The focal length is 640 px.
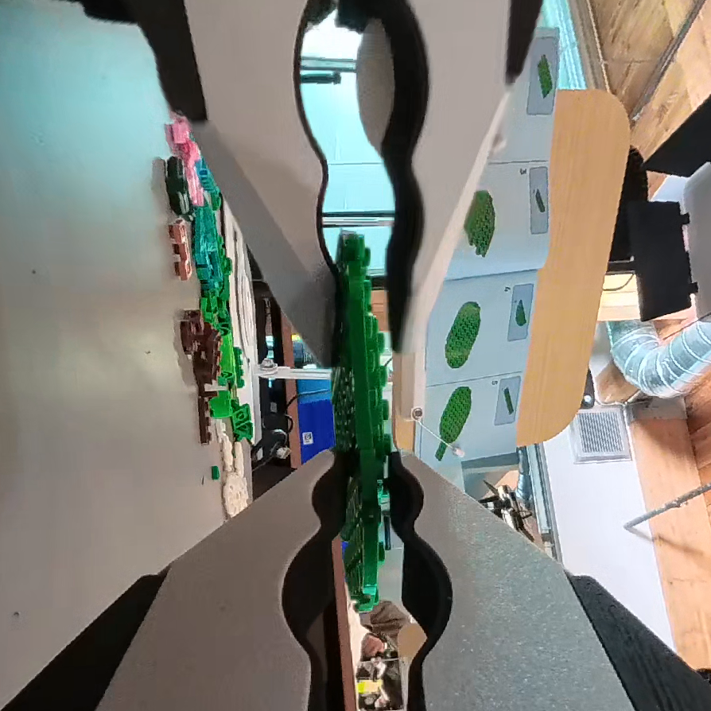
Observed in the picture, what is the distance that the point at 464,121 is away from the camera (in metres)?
0.153

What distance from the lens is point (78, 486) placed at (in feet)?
0.479

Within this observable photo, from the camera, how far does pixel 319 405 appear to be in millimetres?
2161

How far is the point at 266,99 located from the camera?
14.0 centimetres

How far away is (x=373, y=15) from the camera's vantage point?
0.511 feet

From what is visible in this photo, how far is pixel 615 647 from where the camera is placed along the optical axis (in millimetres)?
75

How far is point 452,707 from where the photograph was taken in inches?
2.63

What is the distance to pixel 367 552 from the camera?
0.129 meters

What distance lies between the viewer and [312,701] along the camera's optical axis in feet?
0.224

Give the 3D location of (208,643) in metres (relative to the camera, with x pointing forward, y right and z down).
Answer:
(0.077, -0.019, 0.038)
